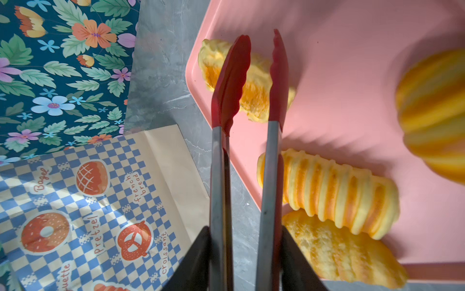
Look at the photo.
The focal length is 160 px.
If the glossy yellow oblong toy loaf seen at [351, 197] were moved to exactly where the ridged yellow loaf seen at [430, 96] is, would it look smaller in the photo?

No.

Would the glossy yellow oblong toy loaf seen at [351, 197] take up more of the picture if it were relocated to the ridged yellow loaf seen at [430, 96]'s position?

Yes.

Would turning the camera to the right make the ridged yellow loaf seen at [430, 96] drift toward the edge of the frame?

No.

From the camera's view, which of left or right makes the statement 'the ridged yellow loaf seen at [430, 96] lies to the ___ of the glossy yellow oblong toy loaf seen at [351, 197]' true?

Right.

